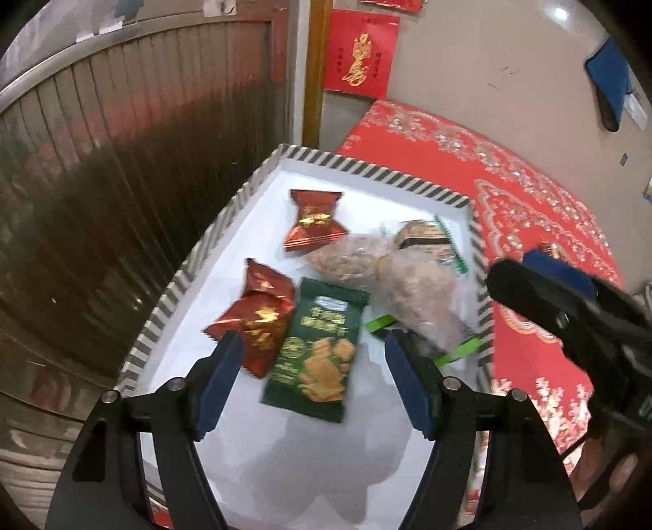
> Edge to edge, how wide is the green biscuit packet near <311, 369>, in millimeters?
46 millimeters
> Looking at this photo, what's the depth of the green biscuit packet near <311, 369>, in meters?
0.149 meters
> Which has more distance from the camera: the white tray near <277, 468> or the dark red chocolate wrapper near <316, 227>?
The dark red chocolate wrapper
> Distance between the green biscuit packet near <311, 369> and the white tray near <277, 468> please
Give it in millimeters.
71 millimeters
